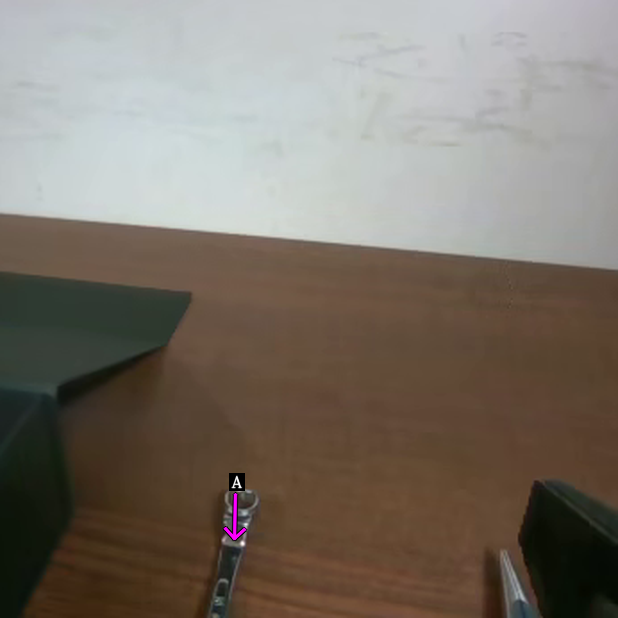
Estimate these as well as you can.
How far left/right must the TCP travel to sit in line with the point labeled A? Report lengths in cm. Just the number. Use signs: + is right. -0.4
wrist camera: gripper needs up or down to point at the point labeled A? down
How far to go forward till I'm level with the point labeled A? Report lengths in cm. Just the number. 14.6
